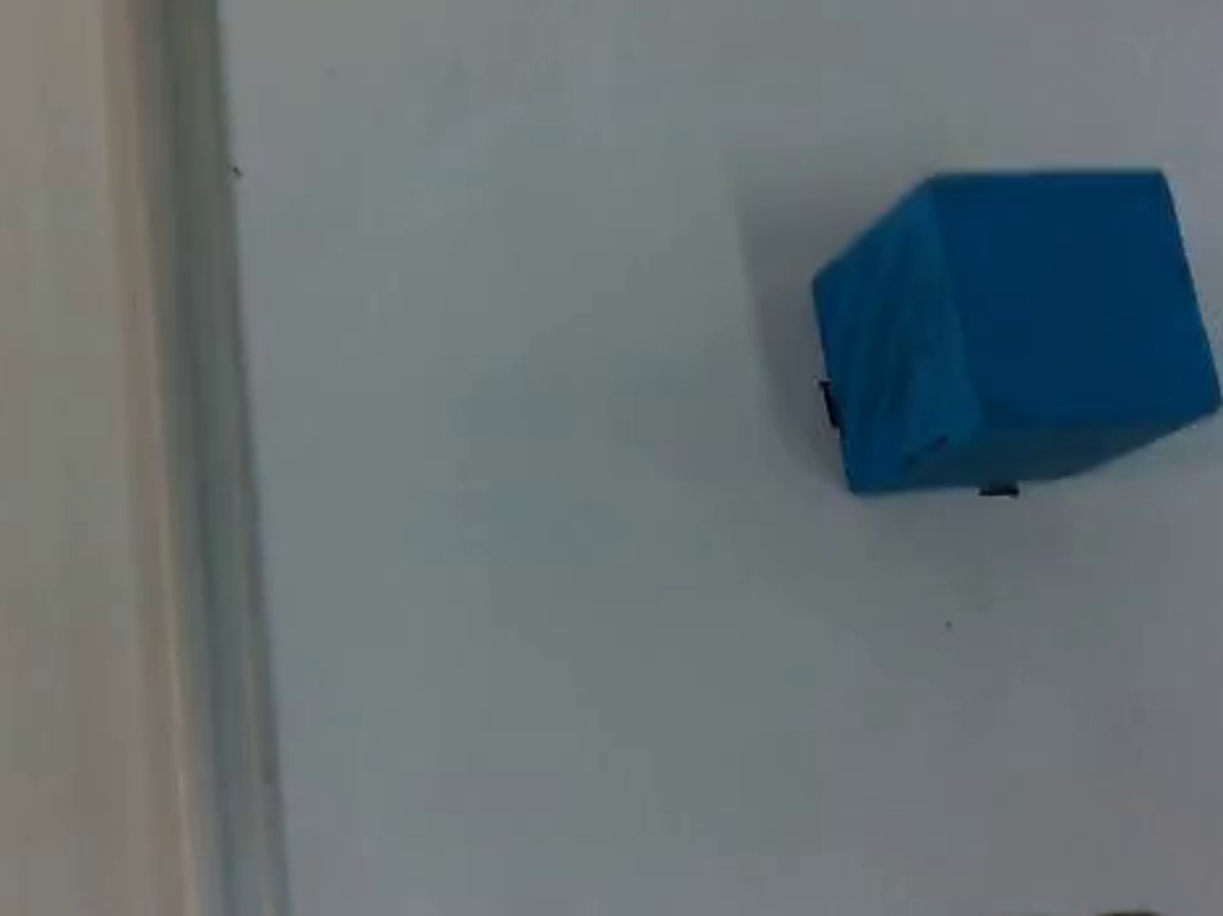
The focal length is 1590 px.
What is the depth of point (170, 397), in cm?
31.0
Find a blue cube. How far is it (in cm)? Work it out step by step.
Position in the image: (1010, 327)
Endpoints: (828, 369), (1190, 279)
Apparent size = √((1190 - 828)² + (369 - 279)²) = 373 px
Real size ≈ 7.1 cm
Distance = focal length · real size / apparent size = 1590 · 7.1 / 373 = 30.3 cm
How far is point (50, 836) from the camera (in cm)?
28.2
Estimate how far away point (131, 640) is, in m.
0.295
